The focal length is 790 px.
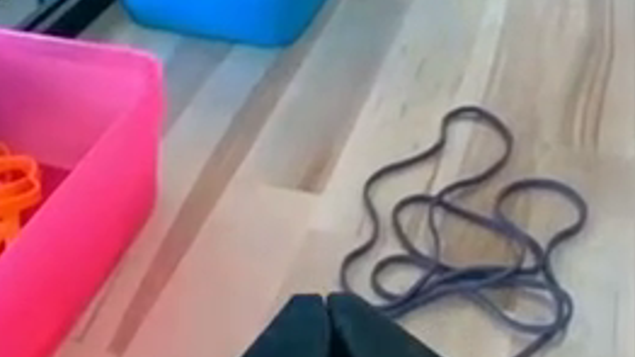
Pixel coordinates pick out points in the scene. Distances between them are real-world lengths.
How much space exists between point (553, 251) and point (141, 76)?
7.33 inches

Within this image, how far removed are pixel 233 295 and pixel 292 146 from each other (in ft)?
0.331

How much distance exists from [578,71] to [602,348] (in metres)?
0.198

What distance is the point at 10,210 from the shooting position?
1.046ft

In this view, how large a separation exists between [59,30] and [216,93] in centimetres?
11.2

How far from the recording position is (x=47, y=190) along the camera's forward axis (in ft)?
1.153

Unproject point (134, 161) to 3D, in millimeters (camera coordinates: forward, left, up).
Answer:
(308, 73, 7)

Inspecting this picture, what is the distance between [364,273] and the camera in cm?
32.1

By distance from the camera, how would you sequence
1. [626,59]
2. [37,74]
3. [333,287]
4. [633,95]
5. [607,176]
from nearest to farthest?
1. [333,287]
2. [37,74]
3. [607,176]
4. [633,95]
5. [626,59]

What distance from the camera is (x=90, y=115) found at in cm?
34.6

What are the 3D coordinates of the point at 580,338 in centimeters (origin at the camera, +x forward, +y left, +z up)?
(29.7, -9.7, -6.0)

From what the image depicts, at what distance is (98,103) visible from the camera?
341mm

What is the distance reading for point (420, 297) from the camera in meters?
0.309

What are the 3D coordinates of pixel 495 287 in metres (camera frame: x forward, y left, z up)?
(0.316, -0.070, -0.043)

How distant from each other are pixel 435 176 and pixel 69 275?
0.577 feet

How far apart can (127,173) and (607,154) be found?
229 mm

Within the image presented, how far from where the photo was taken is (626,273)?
324 mm

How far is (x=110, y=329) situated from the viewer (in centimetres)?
29.4

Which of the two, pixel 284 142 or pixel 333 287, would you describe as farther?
pixel 284 142

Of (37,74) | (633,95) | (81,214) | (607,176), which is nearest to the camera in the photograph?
(81,214)

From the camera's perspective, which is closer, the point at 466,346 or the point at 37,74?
the point at 466,346

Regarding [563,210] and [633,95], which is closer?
[563,210]

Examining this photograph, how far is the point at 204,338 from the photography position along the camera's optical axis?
0.291 metres
